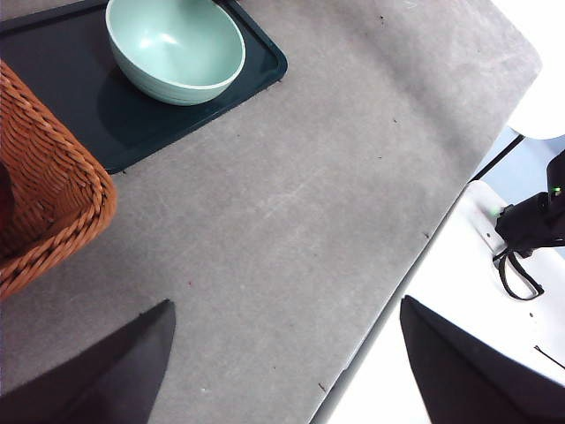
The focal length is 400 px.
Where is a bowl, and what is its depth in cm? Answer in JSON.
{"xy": [179, 49], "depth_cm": 41.4}
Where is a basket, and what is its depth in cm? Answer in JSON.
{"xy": [64, 190], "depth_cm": 27.9}
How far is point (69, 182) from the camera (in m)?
0.275
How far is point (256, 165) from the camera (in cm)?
40.6
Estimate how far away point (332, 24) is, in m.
0.558
